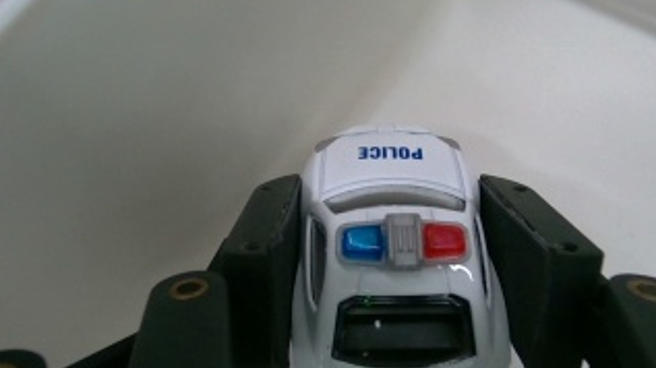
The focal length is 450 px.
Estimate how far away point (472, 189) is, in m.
0.093
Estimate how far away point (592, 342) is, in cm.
7.1
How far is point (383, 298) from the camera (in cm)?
7.8
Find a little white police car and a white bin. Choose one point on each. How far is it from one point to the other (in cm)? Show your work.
Little white police car: at (402, 346), depth ≈ 7.5 cm
White bin: at (150, 81), depth ≈ 7.4 cm
Difference in the image plane ≈ 6.1 cm
Depth difference = 7.5 − 7.4 = 0.1 cm
Distance = √(difference in the image plane² + depth difference²) = √(6.1² + 0.1²) = 6.1 cm
